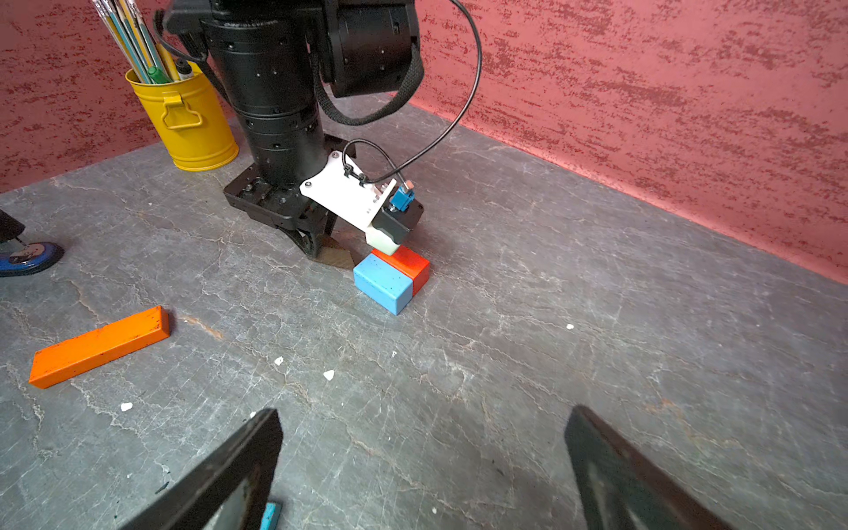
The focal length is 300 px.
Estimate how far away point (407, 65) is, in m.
0.211
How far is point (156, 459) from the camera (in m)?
0.218
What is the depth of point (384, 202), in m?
0.237
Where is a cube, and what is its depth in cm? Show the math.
Position in the image: (378, 278)
Endpoints: (372, 298), (394, 267)
Apparent size = √((394 − 372)² + (298 − 267)²) = 38 px
Real size ≈ 3.7 cm
Distance from the camera = focal length × real size / apparent size = 300 × 3.7 / 38 = 29.2 cm
